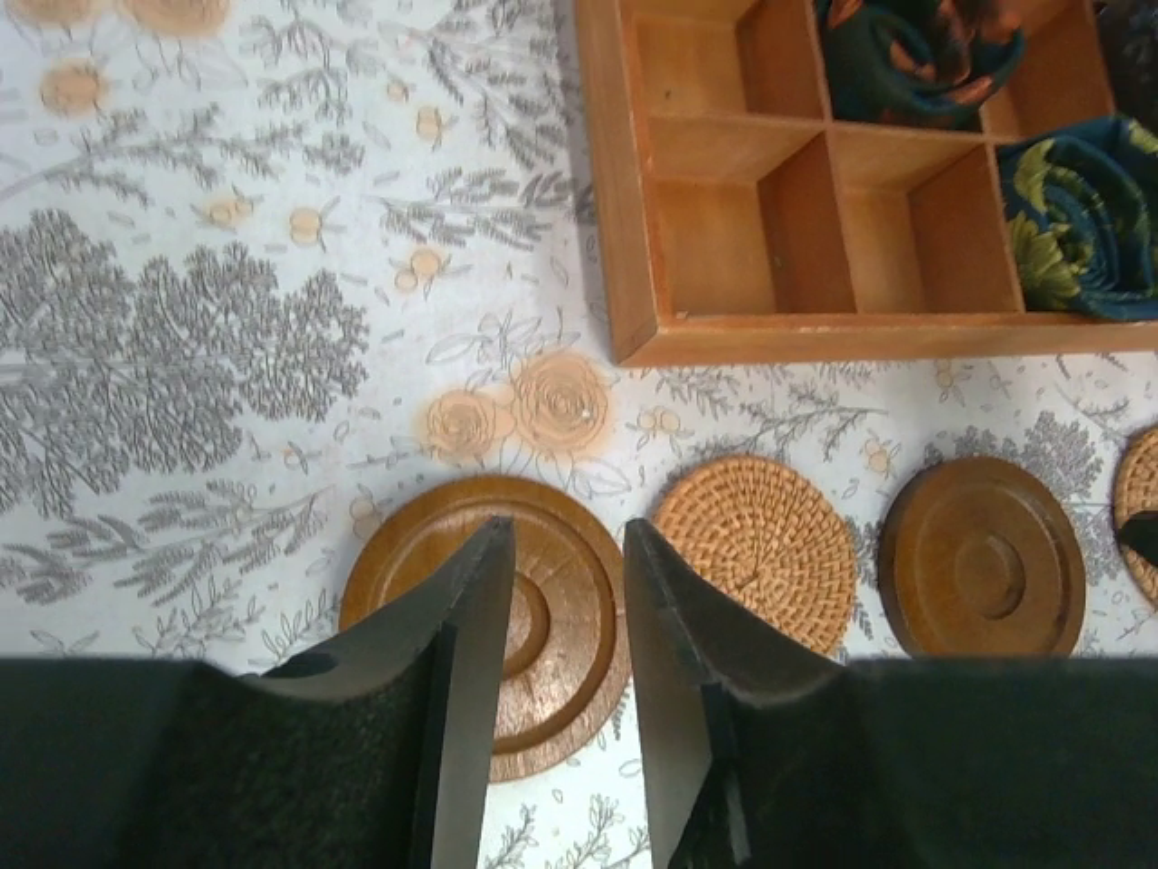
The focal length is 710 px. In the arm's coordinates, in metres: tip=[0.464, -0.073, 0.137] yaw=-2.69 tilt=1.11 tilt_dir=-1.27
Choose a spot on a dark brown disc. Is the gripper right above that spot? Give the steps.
Dark brown disc: at (983, 571)
Spot straight below the gripper: (474, 559)
Offset right in the image ≈ 0.235 m
Offset up in the image ≈ -0.004 m
Image right, in the arm's axes = (cos(yaw), sin(yaw)) = (cos(-2.69), sin(-2.69)) = (-0.900, -0.436)
Image up, in the arm's axes = (-sin(yaw), cos(yaw)) = (0.436, -0.900)
Move = offset right × image right + offset up × image up = 0.235 × (-0.900, -0.436) + (-0.004) × (0.436, -0.900) = (-0.213, -0.099) m
New position = tip + move = (0.464, -0.073) + (-0.213, -0.099) = (0.251, -0.172) m
Length of the move = √((-0.213)² + (-0.099)²) = 0.235 m
Lined up (within 0.02 m)? 0.235 ≥ 0.02, so no
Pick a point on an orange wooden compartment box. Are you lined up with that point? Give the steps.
Orange wooden compartment box: at (773, 230)
Spot straight below the gripper: (474, 559)
Offset right in the image ≈ 0.130 m
Offset up in the image ≈ 0.149 m
Image right, in the arm's axes = (cos(yaw), sin(yaw)) = (cos(-2.69), sin(-2.69)) = (-0.900, -0.436)
Image up, in the arm's axes = (-sin(yaw), cos(yaw)) = (0.436, -0.900)
Move = offset right × image right + offset up × image up = 0.130 × (-0.900, -0.436) + 0.149 × (0.436, -0.900) = (-0.052, -0.191) m
New position = tip + move = (0.464, -0.073) + (-0.052, -0.191) = (0.412, -0.264) m
Length of the move = √((-0.052)² + (-0.191)²) = 0.198 m
Lined up (within 0.02 m)? 0.198 ≥ 0.02, so no
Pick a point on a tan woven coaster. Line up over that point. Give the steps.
Tan woven coaster: at (746, 520)
Spot straight below the gripper: (474, 559)
Offset right in the image ≈ 0.112 m
Offset up in the image ≈ 0.017 m
Image right, in the arm's axes = (cos(yaw), sin(yaw)) = (cos(-2.69), sin(-2.69)) = (-0.900, -0.436)
Image up, in the arm's axes = (-sin(yaw), cos(yaw)) = (0.436, -0.900)
Move = offset right × image right + offset up × image up = 0.112 × (-0.900, -0.436) + 0.017 × (0.436, -0.900) = (-0.093, -0.064) m
New position = tip + move = (0.464, -0.073) + (-0.093, -0.064) = (0.371, -0.137) m
Length of the move = √((-0.093)² + (-0.064)²) = 0.113 m
Lined up to begin with (within 0.02 m)? 0.113 ≥ 0.02, so no
